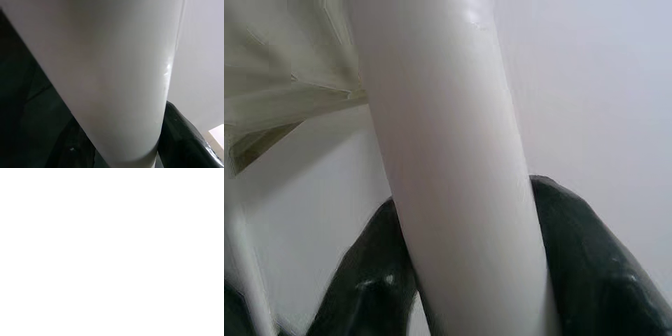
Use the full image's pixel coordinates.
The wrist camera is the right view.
Question: In three-dimensional space, how far apart are point <506, 305> and point <513, 143>? (Unit: cm) Return JSON.
Answer: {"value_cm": 3.5}

Question: what is distance of point <444, 301> to the camera
(Unit: cm) Return JSON.
Answer: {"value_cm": 6.4}

Question: How much distance separates the camera from the leg at pixel <455, 182>? (Unit: cm) Return JSON.
Answer: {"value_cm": 5.8}

